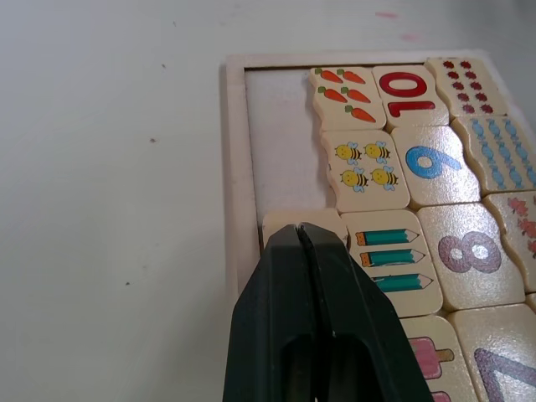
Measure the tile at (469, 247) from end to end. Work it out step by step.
Physical size ≈ 3.5 cm
Opposite edges: (457, 204), (486, 306)
Size in the image = √((486 − 457)² + (306 − 204)²) = 106 px
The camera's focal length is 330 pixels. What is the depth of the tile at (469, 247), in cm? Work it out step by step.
Depth = focal length × physical size ÷ size in the image = 330 × 3.5 ÷ 106 = 10.9 cm
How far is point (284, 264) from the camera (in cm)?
7.3
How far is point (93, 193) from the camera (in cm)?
11.8
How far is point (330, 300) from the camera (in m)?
0.06
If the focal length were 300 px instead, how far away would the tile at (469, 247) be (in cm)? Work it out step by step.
Depth = focal length × physical size ÷ size in the image = 300 × 3.5 ÷ 106 = 9.9 cm
